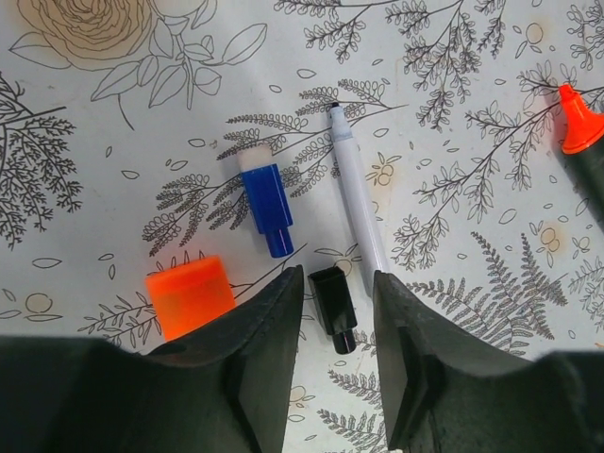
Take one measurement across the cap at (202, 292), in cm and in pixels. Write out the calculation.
Real size ≈ 2.6 cm
Edge pixels: (155, 309), (228, 283)
Size in pixels = √((228 - 155)² + (309 - 283)²) = 77 px
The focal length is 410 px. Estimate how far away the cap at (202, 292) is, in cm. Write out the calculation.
Depth = focal length × real size / size in pixels = 410 × 2.6 / 77 = 13.8 cm
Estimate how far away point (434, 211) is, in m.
0.177
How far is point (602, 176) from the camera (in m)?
0.184
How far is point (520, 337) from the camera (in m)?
0.202
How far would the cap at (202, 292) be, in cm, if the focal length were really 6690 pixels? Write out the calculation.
Depth = focal length × real size / size in pixels = 6690 × 2.6 / 77 = 225.9 cm
